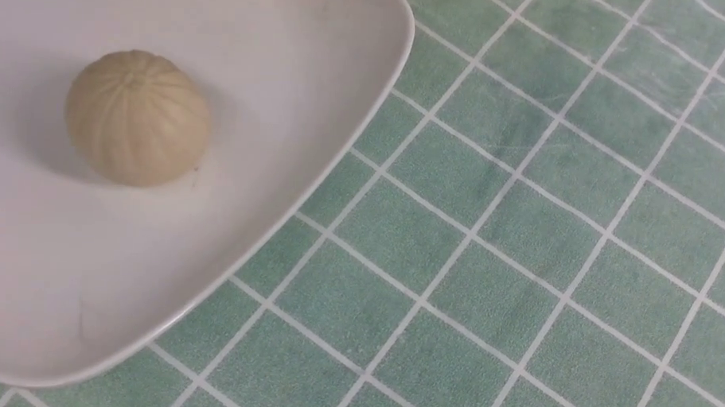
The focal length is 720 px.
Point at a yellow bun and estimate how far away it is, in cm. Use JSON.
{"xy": [136, 113], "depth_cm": 26.3}
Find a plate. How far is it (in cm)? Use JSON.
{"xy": [37, 264], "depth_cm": 27.6}
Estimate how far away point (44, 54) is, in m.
0.313
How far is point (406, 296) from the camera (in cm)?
29.9
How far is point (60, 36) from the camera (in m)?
0.318
